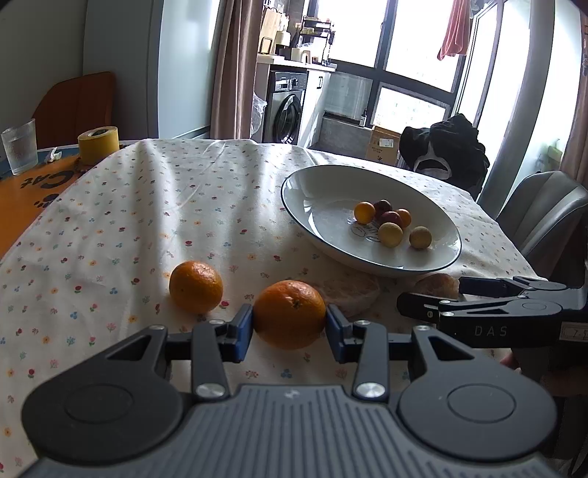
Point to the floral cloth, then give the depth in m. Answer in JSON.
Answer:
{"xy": [147, 206], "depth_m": 0.275}

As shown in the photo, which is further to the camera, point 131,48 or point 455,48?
point 455,48

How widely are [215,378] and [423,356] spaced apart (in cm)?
6.1

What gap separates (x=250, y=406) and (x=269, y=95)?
169.7cm

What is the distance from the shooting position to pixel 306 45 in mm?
2251

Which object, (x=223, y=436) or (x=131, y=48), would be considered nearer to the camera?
(x=223, y=436)

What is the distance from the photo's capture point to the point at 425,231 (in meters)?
0.28

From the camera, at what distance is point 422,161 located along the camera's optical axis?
1.10 m

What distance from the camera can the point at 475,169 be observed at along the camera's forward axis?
97.6cm

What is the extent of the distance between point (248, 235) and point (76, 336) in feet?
0.60

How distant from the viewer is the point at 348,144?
8.697 ft

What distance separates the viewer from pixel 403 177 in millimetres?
489

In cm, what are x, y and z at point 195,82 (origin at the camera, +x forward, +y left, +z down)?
(90.3, 37.7, -64.9)

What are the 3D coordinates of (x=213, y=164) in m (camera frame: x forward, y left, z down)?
(0.401, 0.119, -0.126)

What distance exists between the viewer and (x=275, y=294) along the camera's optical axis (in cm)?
13.6

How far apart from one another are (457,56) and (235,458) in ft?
9.91

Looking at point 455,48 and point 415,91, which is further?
point 415,91

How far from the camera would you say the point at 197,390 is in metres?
0.06
